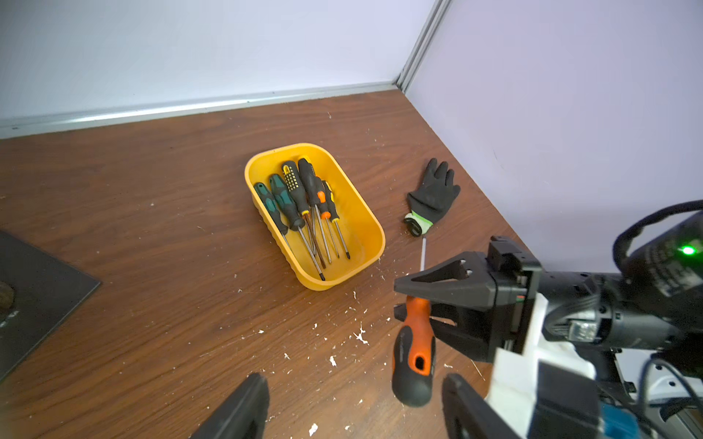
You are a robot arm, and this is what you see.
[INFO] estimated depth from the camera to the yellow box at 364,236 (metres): 0.460
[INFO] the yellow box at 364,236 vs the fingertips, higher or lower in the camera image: higher
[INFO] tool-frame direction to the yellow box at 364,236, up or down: down
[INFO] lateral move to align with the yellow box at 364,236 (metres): right 0.024
